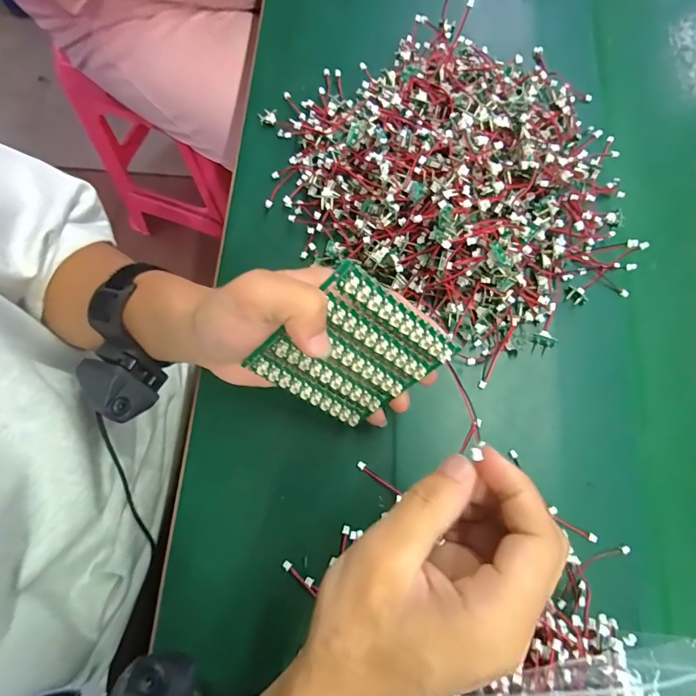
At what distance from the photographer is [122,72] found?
1.884ft

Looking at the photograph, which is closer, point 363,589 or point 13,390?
point 363,589

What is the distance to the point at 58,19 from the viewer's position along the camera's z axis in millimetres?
570

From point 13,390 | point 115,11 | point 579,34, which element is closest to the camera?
point 13,390

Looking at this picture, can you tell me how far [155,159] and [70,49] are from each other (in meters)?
0.97

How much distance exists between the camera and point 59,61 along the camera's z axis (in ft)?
2.38

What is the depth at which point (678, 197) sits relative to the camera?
2.916ft

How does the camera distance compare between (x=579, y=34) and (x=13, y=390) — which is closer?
(x=13, y=390)

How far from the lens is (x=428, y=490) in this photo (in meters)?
0.18

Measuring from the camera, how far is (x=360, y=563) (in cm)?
16.7

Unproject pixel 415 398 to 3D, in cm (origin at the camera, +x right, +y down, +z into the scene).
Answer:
(4.7, 3.5, 30.3)

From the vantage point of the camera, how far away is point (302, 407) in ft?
1.00

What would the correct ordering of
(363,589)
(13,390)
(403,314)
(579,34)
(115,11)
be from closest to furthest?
(363,589) < (403,314) < (13,390) < (579,34) < (115,11)

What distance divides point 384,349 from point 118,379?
0.16 m

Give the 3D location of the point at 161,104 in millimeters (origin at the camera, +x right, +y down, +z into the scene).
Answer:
(-254, -331, 588)

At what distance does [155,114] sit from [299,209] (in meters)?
0.42

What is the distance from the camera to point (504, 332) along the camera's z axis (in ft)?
1.00

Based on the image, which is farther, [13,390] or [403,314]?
[13,390]

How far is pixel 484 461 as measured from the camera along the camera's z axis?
0.601 ft

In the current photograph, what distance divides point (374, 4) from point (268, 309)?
16.15 inches

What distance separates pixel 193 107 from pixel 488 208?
1.613ft

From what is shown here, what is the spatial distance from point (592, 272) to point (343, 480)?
23.3 centimetres

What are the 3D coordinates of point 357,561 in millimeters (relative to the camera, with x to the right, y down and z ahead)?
(4, 83, 168)
